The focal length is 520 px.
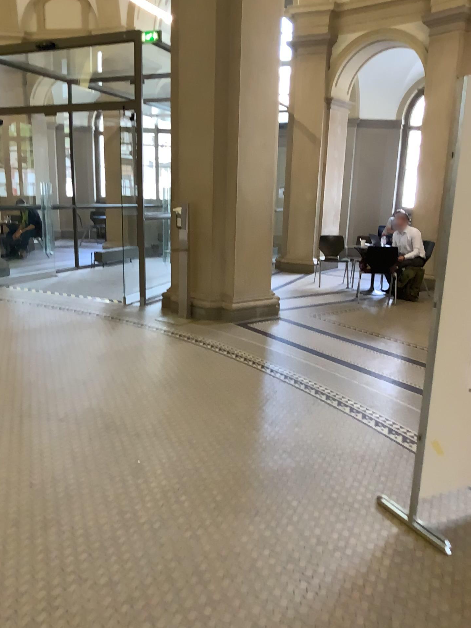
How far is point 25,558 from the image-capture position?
84.5 inches

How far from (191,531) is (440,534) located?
1131 mm

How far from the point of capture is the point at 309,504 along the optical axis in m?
2.56

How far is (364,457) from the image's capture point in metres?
3.04

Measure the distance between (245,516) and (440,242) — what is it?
1.51m

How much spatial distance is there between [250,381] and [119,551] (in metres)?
2.19

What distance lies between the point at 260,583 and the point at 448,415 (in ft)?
3.58

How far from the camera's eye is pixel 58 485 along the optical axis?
8.76 ft

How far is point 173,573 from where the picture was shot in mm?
2079

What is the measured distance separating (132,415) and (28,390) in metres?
0.93

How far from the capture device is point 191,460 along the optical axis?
296 centimetres

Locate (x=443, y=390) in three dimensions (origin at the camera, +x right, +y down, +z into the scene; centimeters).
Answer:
(91, 34, 230)

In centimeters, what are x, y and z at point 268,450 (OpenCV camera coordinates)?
(19, 81, 310)

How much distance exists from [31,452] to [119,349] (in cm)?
198

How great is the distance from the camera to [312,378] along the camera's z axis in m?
4.33

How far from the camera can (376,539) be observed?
2319 mm

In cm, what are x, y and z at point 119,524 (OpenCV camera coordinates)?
(-52, 95, 237)

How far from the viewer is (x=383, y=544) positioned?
229 centimetres
